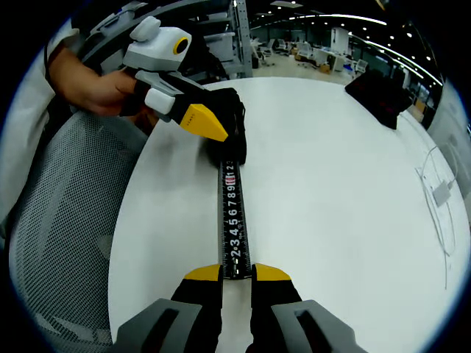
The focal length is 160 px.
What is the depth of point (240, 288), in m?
0.120
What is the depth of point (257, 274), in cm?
8.8
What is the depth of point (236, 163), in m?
0.183
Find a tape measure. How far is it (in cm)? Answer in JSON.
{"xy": [234, 242], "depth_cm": 12.0}
